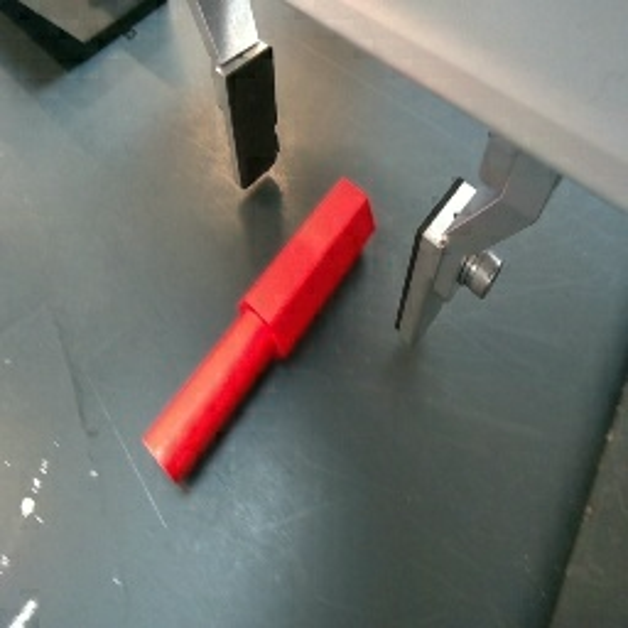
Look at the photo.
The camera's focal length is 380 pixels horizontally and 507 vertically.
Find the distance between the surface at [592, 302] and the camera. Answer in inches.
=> about 5.9in
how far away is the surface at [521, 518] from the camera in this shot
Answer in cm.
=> about 12.0cm
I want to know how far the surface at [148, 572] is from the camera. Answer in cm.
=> about 11.4cm
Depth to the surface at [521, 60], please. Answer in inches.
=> about 2.3in
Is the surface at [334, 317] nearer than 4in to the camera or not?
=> no
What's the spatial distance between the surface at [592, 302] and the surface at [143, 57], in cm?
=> about 23.7cm
